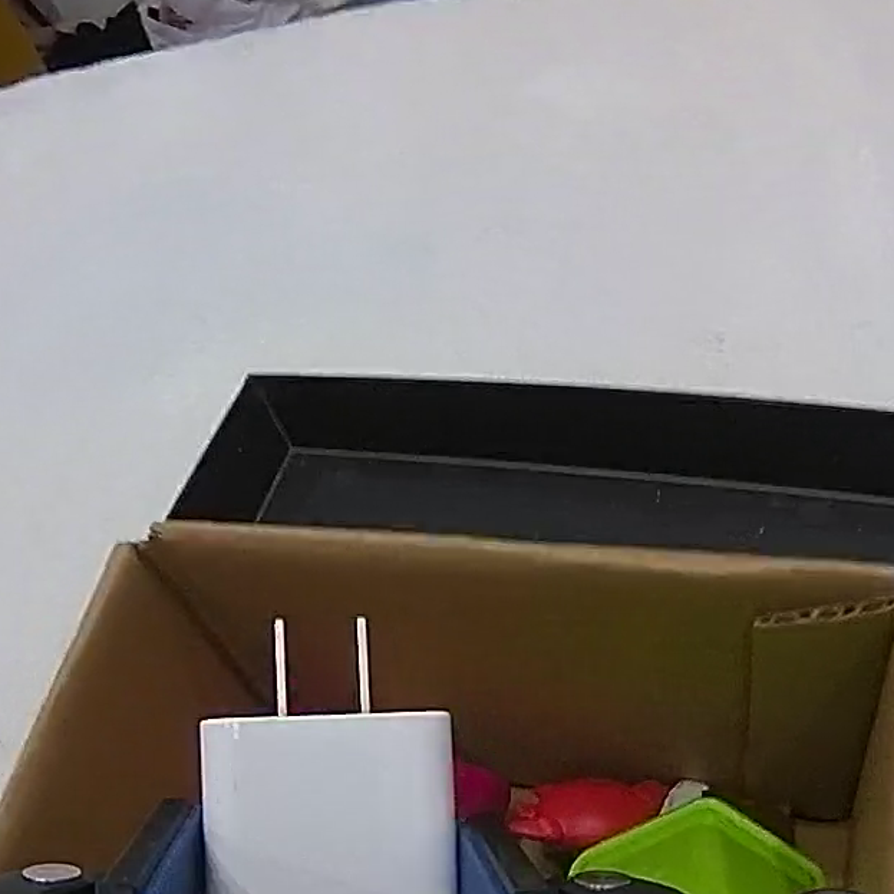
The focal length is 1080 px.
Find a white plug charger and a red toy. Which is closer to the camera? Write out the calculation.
White plug charger: at (330, 868), depth ~ 12.6 cm
Red toy: at (581, 807), depth ~ 21.9 cm
Compare the depths: 12.6 < 21.9
Closer: white plug charger
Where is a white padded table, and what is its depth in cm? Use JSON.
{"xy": [15, 345], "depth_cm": 44.8}
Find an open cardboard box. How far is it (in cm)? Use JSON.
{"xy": [531, 603], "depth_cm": 18.7}
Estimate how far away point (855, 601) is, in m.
0.16
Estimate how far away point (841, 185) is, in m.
0.34
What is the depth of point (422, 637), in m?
0.21
